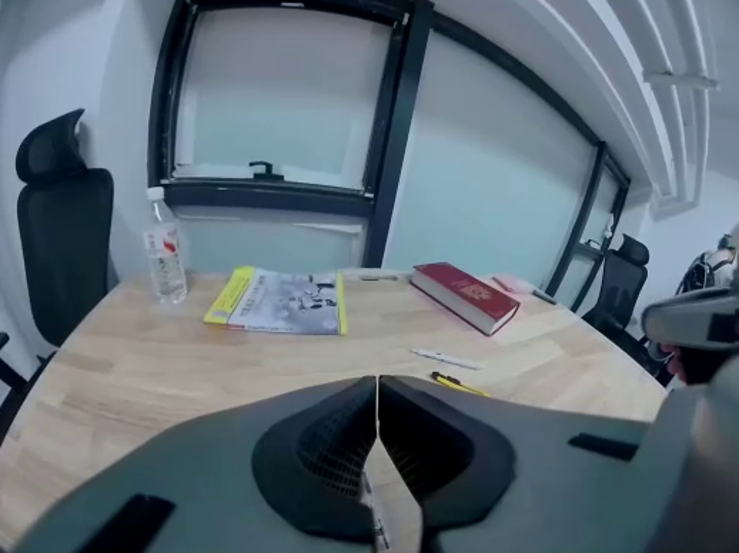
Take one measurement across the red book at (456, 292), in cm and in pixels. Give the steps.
True size ≈ 28.0 cm
Opposite edges: (414, 268), (507, 321)
Size in pixels = √((507 - 414)² + (321 - 268)²) = 107 px
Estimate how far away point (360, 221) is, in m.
0.948
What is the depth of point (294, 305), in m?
0.415
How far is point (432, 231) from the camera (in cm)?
110.7
